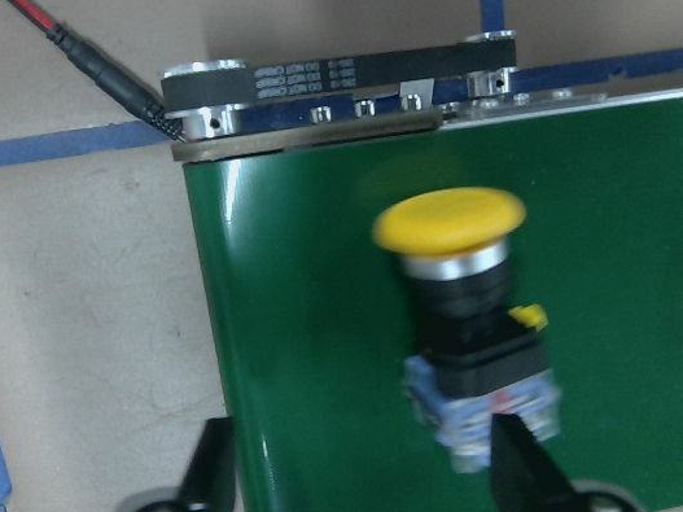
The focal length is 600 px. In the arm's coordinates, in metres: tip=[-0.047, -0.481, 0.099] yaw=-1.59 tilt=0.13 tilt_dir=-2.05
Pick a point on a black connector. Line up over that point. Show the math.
Black connector: at (135, 99)
Going straight down, the gripper lands at: (338, 384)
Offset right in the image ≈ -0.069 m
Offset up in the image ≈ 0.095 m
Image right, in the arm's axes = (cos(yaw), sin(yaw)) = (cos(-1.59), sin(-1.59)) = (-0.019, -1.000)
Image up, in the arm's axes = (-sin(yaw), cos(yaw)) = (1.000, -0.019)
Move = offset right × image right + offset up × image up = -0.069 × (-0.019, -1.000) + 0.095 × (1.000, -0.019) = (0.096, 0.067) m
New position = tip + move = (-0.047, -0.481) + (0.096, 0.067) = (0.049, -0.414) m
Length of the move = √(0.096² + 0.067²) = 0.117 m
Lined up already (within 0.02 m)? 0.117 ≥ 0.02, so no
